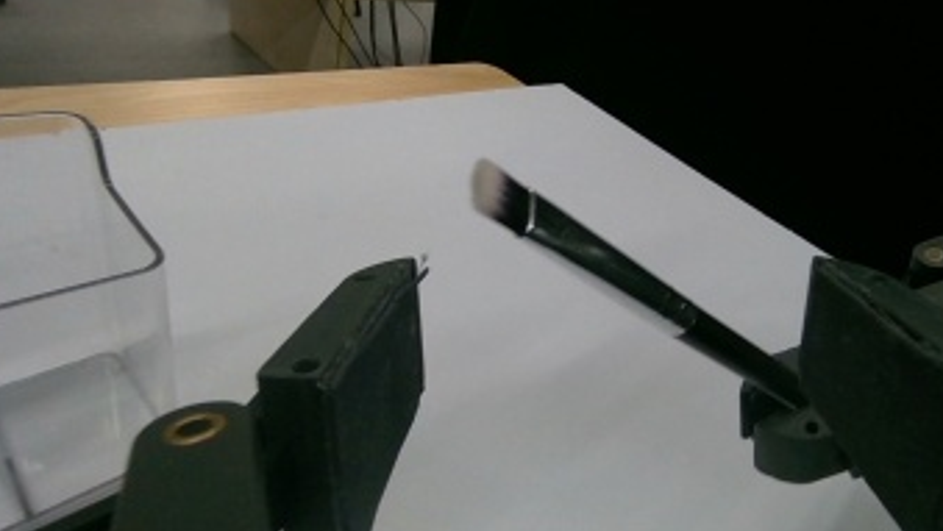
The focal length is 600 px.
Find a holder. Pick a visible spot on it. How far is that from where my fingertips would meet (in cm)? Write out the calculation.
Where the fingertips would meet: at (606, 298), depth ≈ 11.2 cm
Holder: at (57, 318), depth ≈ 14.6 cm
Forward = object depth − fingertip depth = 14.6 − 11.2 = 3.4 cm
Right of the fingertips ≈ -13.1 cm
Down from the fingertips ≈ 0.7 cm
Total distance = √(forward² + right² + down²) = √(3.4² + (-13.1)² + 0.7²) = 13.6 cm
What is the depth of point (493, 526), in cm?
22.2
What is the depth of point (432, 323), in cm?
29.6
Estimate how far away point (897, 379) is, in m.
0.08
